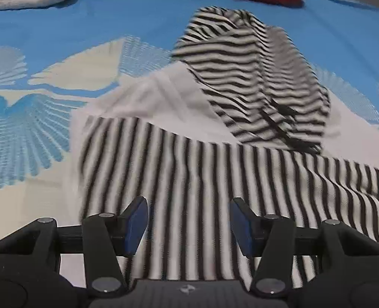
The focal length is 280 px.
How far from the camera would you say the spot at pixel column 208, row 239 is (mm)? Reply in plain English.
From where the picture was taken, the spot at pixel column 208, row 239 is about 252 mm away.

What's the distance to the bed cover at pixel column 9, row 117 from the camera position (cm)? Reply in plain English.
Seen from the camera, the bed cover at pixel column 9, row 117 lies at a depth of 32.3 cm.

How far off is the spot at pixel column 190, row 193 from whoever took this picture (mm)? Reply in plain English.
Along the camera's viewing axis, the spot at pixel column 190, row 193 is 280 mm out.

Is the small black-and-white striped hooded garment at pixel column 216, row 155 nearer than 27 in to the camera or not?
yes

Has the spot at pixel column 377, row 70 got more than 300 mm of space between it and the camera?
yes

